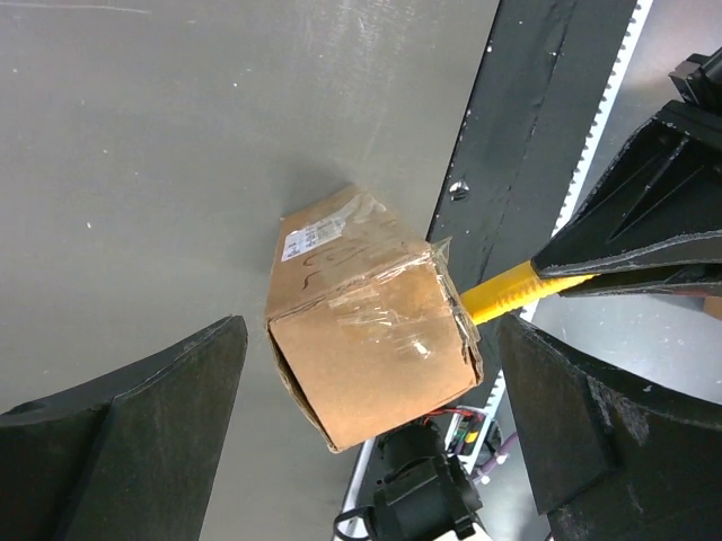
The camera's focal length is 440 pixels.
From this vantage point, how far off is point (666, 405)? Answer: 7.4 cm
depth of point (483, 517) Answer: 51.3 cm
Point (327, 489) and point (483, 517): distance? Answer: 19.1 cm
